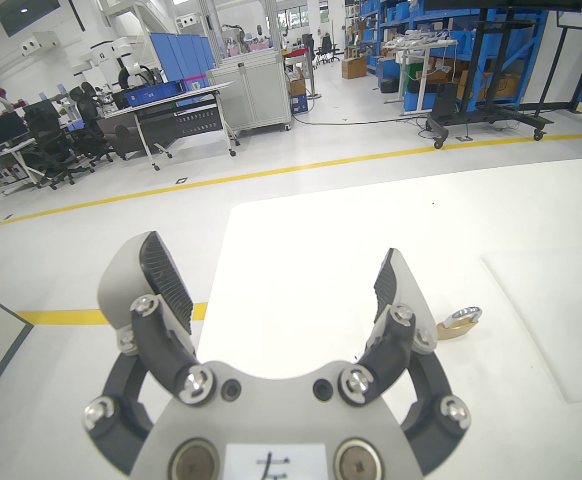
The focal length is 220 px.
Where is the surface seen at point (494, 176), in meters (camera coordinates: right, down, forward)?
(0.458, -0.137, 0.443)

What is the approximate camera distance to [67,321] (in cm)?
134.2

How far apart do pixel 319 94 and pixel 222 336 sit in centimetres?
512.9

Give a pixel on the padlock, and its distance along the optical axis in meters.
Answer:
(458, 323), 0.225 meters

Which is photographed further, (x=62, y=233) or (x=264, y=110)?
(x=264, y=110)

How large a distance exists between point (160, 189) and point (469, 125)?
354.8 cm

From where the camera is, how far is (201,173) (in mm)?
2637

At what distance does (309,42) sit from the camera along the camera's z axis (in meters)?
5.38

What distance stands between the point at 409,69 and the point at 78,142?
577.2 cm

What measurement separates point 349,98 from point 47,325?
4.82 m

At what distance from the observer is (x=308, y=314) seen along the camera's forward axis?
30.3 cm

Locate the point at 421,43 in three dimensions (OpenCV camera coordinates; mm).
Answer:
(1513, -2144, 2190)

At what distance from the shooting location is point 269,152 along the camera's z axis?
8.926 feet

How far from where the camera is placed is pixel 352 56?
5348 millimetres

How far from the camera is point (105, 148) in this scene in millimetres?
4072

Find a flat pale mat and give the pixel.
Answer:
[537, 318]

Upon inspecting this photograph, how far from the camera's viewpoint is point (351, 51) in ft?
17.47

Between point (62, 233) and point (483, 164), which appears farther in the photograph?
point (62, 233)
